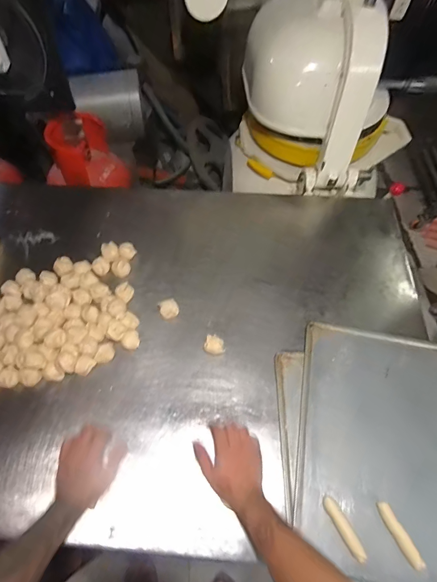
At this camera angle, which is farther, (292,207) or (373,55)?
(292,207)

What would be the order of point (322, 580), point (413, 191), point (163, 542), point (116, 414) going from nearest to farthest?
1. point (322, 580)
2. point (163, 542)
3. point (116, 414)
4. point (413, 191)

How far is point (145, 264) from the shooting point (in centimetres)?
86.1

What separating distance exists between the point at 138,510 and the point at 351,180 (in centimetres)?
95.3

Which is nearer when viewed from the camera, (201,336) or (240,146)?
(201,336)

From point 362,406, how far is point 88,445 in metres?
0.54

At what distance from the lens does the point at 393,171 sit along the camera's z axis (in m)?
2.25

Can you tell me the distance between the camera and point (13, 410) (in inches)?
25.79

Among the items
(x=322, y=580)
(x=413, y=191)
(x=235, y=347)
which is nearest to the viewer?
(x=322, y=580)

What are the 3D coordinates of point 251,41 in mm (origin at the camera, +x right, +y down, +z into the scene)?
(77, -637, 949)

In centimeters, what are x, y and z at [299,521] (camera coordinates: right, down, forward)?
(13.7, 39.8, 58.7)

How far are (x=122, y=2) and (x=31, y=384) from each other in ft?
4.62

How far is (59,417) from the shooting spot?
653 millimetres

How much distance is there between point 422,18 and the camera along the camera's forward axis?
4.631 feet

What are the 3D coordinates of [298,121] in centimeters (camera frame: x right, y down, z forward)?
(20.2, -44.0, 96.4)

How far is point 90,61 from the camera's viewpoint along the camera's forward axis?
1.41 meters

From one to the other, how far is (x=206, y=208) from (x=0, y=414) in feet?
2.49

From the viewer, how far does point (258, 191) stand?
115.1 centimetres

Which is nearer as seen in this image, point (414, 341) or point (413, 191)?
point (414, 341)

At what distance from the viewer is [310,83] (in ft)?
2.96

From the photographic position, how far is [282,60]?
35.37 inches

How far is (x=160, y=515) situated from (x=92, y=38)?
1610mm

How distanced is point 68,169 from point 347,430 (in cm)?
101.1
